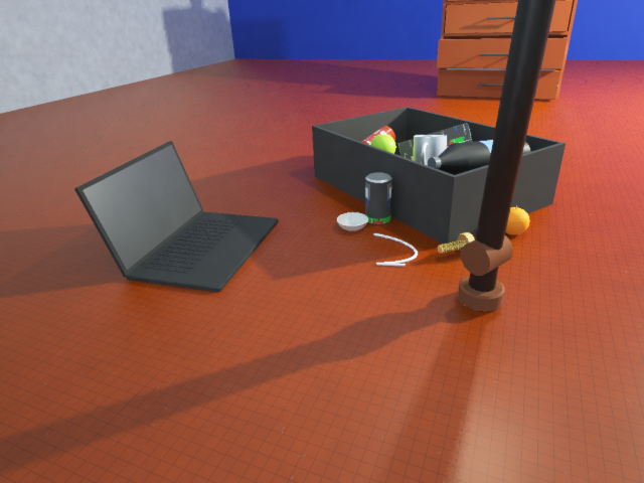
Depth of the laptop at (168,224) from the viewer? Answer in millimeters. Just the number.
=> 1127
From the camera's point of view, which is nearer: pixel (461,283) or pixel (188,237)?
=> pixel (461,283)
Work out how far the bowl at (352,220) is from the camera's viewpoint. Answer in millimeters. Just the number.
=> 1184
what is distance of the bolt at (456,245) to the camera
Answer in millimeters. Just the number.
=> 1002
Give the depth of the can at (378,197) relative to the camera. Answer in millimeters. Just the number.
=> 1132
Assess if pixel (523,75) is at a larger distance from the camera than pixel (433,146). True or false?
=> false
